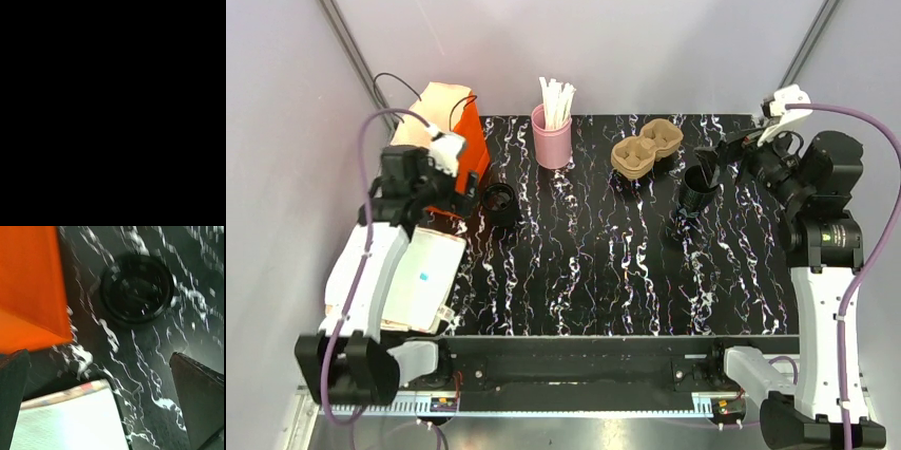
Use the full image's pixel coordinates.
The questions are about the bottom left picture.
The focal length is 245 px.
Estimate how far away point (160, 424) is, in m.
0.35
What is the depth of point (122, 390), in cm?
36.1
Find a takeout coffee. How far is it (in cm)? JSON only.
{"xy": [136, 288], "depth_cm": 30.8}
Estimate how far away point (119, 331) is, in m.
0.37
